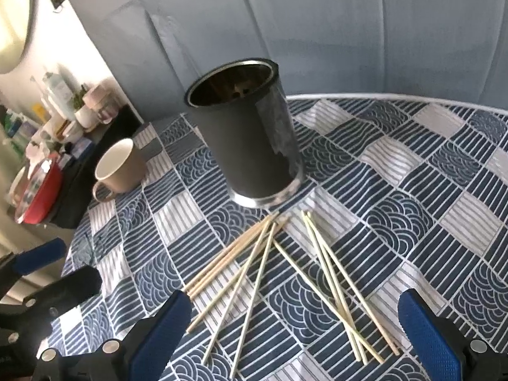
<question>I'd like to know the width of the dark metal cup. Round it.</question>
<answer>10 cm</answer>
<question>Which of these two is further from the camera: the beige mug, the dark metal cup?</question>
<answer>the beige mug</answer>
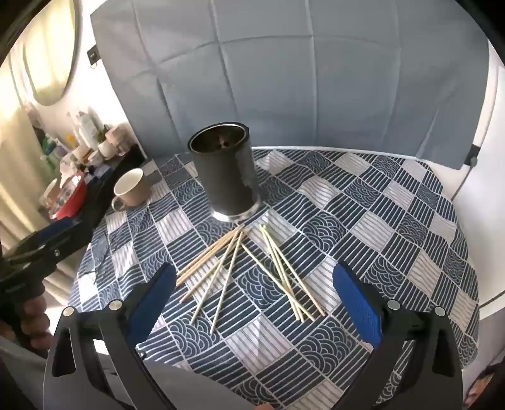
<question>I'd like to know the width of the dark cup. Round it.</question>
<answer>10 cm</answer>
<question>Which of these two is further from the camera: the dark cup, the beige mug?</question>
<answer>the beige mug</answer>
